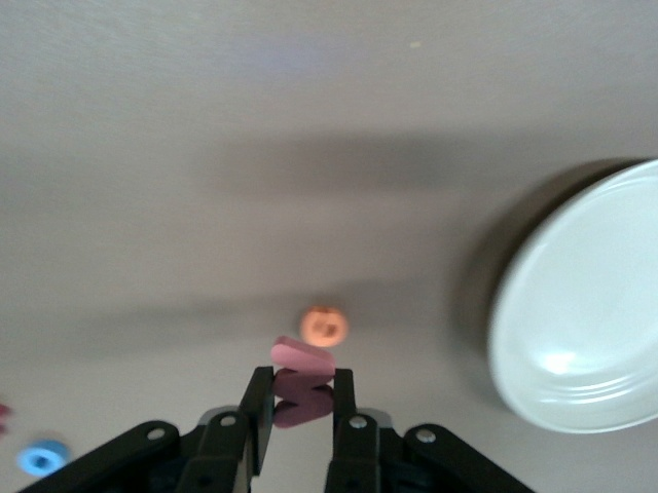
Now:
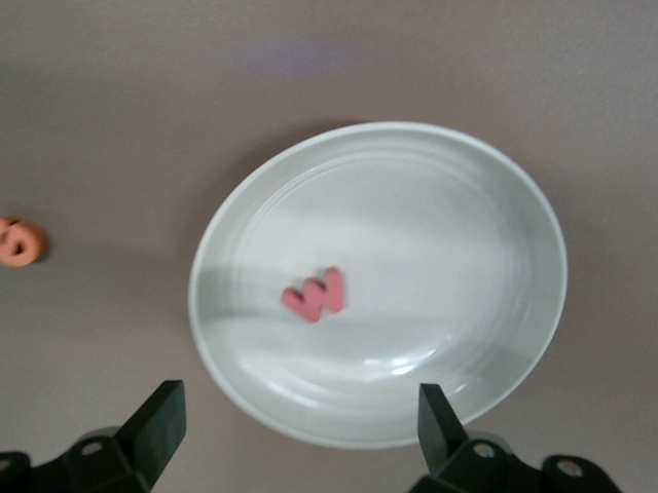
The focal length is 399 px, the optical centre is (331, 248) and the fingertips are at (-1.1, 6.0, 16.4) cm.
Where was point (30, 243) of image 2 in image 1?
[341, 323]
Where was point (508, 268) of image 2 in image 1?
out of view
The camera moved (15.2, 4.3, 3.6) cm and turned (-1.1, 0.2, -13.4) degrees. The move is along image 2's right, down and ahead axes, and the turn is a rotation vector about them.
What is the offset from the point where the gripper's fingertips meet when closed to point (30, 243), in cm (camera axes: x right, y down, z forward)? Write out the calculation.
Match in image 1: (341, 323)
Lens distortion: small
Corrected for the turn = (341, 323) rotated by (1.1, -0.2, 13.4) degrees = (323, 315)
Shift in x = 323 - 30 = 293 px
Pixels from centre = 323 - 331 = -8 px
Depth = (focal length * move right - pixels from centre * move ahead) / shift = (399 * 15.2 - (-8) * 3.6) / 293 = (6064.8 - (-28.8)) / 293 = 6093.6 / 293 = 20.8 cm
Right of the camera: about -15.9 cm
Down from the camera: about -0.2 cm
Offset = (right, down, depth) - fingertips = (-15.9, -0.2, 20.8) - (-1.1, 6.0, 16.4) = (-14.8, -6.2, 4.4) cm
Between the fingers? no
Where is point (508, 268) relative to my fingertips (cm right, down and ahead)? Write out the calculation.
Match in image 1: out of view, so can't triangulate
Depth: about 22.4 cm
Right of the camera = (x - centre x) * depth / focal length = (508 - 331) * 22.4 / 399 = 9.9 cm
Down from the camera = (y - centre y) * depth / focal length = (268 - 248) * 22.4 / 399 = 1.1 cm
Offset = (right, down, depth) - fingertips = (9.9, 1.1, 22.4) - (-1.1, 6.0, 16.4) = (11.0, -4.9, 6.0) cm
Between the fingers? no
